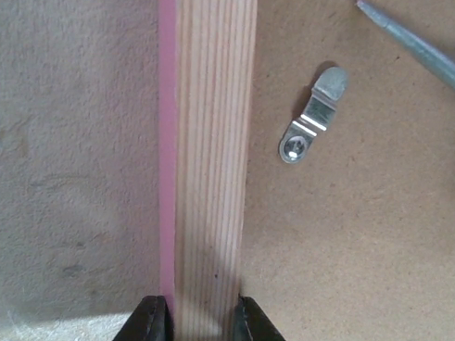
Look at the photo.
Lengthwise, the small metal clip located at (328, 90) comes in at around twenty-five millimetres.
